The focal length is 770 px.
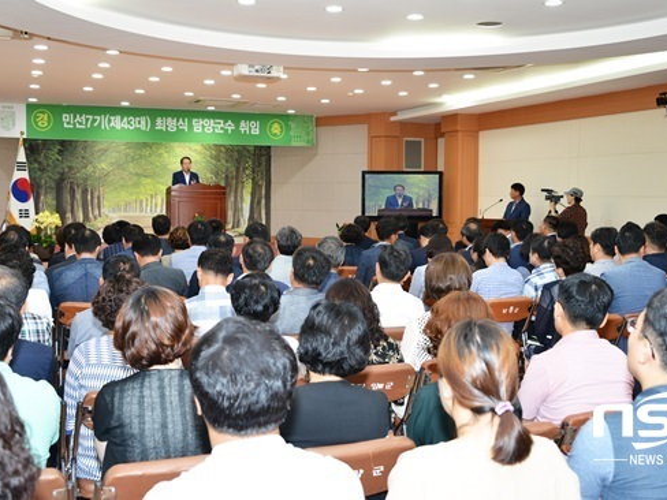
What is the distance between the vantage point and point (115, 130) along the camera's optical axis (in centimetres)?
1479

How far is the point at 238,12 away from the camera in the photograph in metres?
7.75

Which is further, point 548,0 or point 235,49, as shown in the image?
point 235,49

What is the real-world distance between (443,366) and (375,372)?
127 centimetres

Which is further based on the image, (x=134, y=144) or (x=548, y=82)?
(x=134, y=144)

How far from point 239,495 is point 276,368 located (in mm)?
269

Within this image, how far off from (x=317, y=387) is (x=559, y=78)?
10.6 metres

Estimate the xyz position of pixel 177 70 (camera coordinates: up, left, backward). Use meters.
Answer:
(2.58, 2.25, -10.94)

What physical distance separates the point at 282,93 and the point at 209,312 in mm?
9194

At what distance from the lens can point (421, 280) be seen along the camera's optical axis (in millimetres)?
6146

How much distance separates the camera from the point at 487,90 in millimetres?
13229

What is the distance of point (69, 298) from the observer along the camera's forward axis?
18.6ft

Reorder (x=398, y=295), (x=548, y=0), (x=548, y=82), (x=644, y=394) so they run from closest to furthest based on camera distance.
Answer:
(x=644, y=394)
(x=398, y=295)
(x=548, y=0)
(x=548, y=82)

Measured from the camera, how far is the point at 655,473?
1.90 m

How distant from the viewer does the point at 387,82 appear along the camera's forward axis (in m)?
11.9

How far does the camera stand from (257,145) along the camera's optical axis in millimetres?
16598

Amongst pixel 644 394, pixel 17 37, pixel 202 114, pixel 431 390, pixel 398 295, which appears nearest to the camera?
pixel 644 394

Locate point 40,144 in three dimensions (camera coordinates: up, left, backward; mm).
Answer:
(2246, 6215, -16110)

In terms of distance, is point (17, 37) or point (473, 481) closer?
point (473, 481)

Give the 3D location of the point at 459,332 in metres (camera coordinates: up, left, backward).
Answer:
(-0.20, -0.31, -1.88)

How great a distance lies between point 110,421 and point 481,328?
1.25 meters

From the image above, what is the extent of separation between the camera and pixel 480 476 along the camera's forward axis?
1688 millimetres

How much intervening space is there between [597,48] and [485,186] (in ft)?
21.8
